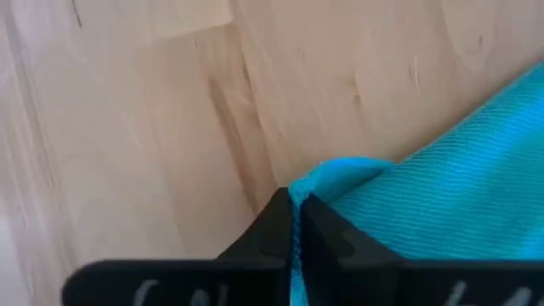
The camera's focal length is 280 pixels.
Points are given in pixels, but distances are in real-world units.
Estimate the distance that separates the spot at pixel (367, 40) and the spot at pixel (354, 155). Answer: It comes to 53 mm.
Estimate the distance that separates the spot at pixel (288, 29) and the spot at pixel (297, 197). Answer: It comes to 76 mm.
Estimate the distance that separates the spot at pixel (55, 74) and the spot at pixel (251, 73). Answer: It comes to 87 mm.
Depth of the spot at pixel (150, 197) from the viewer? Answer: I'd say 122 mm.
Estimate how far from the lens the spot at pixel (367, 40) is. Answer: Roughly 125 mm.
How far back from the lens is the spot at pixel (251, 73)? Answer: Maybe 123 mm.
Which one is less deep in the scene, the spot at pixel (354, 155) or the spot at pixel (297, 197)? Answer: The closer one is the spot at pixel (297, 197).
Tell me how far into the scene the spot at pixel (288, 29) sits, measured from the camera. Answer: 123 mm from the camera.
